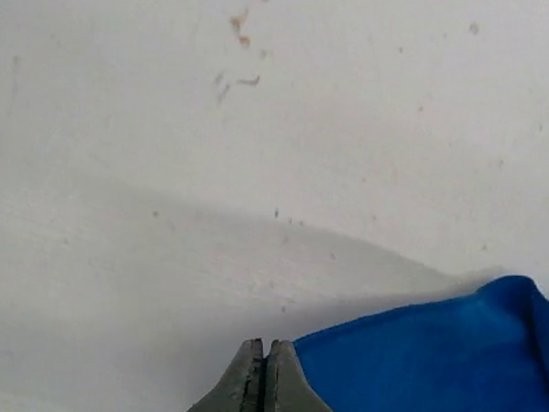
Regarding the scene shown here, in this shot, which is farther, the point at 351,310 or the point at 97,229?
the point at 351,310

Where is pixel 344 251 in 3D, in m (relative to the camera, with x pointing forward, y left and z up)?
(0.364, -0.048, -0.031)

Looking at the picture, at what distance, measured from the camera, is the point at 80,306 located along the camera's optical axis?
32.1 centimetres

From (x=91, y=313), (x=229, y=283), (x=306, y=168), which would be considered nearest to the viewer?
(x=91, y=313)

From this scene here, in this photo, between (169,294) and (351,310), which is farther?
(351,310)

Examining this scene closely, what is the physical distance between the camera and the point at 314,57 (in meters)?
0.384

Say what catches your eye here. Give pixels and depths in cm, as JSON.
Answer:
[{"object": "towel", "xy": [512, 405], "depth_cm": 35.7}]

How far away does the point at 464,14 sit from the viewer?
418mm

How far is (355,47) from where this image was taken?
1.289ft

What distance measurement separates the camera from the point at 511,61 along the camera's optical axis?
1.381ft

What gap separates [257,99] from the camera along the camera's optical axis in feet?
1.212

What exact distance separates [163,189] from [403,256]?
170 millimetres

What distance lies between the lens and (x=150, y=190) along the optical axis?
34.3 cm

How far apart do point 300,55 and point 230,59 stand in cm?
4.9

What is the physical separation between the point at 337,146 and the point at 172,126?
0.112 meters

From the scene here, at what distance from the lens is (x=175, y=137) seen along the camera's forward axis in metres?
0.353

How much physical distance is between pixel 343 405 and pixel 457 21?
0.974 feet

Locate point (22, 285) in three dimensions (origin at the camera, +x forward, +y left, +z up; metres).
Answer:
(0.317, 0.148, -0.047)
